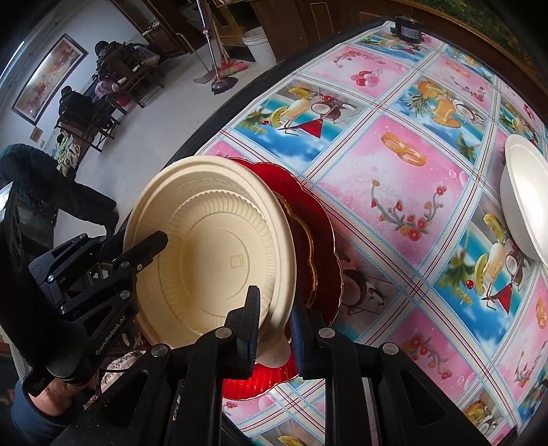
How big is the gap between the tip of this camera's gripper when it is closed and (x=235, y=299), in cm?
3.6

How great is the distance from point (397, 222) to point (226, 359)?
173mm

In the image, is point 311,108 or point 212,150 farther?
point 212,150

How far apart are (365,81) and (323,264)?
0.870 feet

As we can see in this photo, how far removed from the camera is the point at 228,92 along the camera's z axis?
1476 mm

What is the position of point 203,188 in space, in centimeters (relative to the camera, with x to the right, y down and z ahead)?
(-5.0, -3.6, 14.9)

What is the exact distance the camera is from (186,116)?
157.8cm

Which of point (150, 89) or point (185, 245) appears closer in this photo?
point (185, 245)

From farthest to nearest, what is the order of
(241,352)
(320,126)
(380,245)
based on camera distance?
(320,126), (380,245), (241,352)

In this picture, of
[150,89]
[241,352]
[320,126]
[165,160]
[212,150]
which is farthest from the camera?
[150,89]

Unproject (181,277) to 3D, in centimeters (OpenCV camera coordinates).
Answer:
(-7.6, 3.5, 16.6)

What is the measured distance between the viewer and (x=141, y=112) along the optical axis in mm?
2042

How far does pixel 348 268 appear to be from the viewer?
0.557 feet

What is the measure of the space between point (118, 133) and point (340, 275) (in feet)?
11.048

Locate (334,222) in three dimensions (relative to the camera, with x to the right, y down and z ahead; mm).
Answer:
(57, -13, 184)

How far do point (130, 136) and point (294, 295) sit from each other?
2820 millimetres

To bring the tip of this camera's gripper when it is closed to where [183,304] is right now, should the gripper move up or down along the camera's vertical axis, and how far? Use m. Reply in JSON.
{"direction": "down", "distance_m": 0.020}

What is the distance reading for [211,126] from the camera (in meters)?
0.273

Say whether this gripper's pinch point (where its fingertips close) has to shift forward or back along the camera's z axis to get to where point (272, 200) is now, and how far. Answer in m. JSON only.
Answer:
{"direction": "back", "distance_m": 0.023}

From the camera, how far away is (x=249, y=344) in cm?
7.3

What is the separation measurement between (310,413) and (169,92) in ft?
9.671

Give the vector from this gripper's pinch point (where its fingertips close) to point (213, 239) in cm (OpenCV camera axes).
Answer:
(-4.7, -3.4, 3.3)

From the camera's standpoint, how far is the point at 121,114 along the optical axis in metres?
2.376

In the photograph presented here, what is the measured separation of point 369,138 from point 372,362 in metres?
0.213

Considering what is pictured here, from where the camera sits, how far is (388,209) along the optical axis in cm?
17.0

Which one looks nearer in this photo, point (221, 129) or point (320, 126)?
point (320, 126)

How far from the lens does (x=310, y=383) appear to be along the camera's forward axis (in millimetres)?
151
